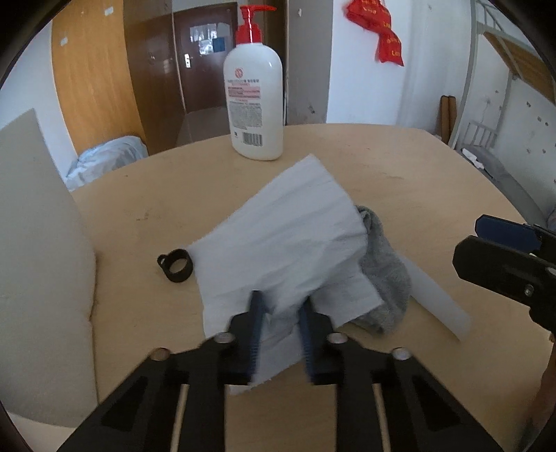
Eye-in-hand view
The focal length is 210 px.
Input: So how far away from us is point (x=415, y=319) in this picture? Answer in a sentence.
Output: Point (x=415, y=319) has a depth from the camera of 0.122 m.
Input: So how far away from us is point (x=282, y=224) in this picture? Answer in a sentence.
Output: Point (x=282, y=224) has a depth from the camera of 0.109 m.
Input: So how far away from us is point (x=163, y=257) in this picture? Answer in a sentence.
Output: Point (x=163, y=257) has a depth from the camera of 0.149 m.
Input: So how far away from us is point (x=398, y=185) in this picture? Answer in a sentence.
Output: Point (x=398, y=185) has a depth from the camera of 0.226 m.
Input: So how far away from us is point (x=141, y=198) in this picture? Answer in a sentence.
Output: Point (x=141, y=198) has a depth from the camera of 0.216 m.
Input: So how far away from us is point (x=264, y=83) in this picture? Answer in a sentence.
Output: Point (x=264, y=83) has a depth from the camera of 0.174 m.
